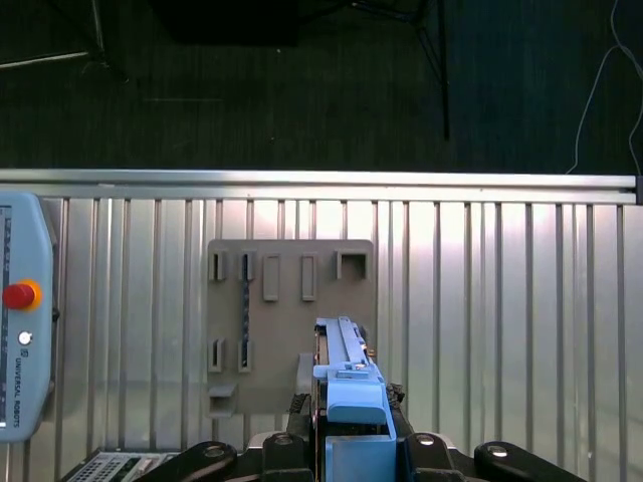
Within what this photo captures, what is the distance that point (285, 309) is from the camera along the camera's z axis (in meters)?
0.492

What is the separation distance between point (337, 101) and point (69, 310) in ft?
3.454

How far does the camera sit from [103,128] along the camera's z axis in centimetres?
130.1

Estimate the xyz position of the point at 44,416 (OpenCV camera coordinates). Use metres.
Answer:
(-0.347, 0.214, 0.495)

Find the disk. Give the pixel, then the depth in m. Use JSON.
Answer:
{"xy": [347, 352], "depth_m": 0.188}

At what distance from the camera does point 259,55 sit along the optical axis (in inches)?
51.81

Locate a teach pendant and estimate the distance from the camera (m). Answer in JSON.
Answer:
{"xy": [19, 332], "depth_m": 0.457}

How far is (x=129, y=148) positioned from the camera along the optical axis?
4.268 feet

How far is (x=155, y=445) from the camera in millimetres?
494

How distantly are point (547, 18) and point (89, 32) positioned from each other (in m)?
1.524

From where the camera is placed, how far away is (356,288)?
496mm

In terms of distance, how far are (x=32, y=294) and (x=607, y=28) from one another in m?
1.780

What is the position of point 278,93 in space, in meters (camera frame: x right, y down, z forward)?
(-0.137, -0.504, 1.312)

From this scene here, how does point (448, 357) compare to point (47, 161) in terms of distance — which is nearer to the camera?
point (448, 357)

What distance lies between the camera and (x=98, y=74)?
130.4 cm

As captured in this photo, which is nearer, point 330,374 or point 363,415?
point 363,415

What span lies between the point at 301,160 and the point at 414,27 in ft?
1.839

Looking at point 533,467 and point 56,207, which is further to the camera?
point 56,207

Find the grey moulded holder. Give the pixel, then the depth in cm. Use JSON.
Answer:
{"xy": [291, 301], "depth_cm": 49.2}

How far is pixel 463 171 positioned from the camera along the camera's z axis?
4.305ft
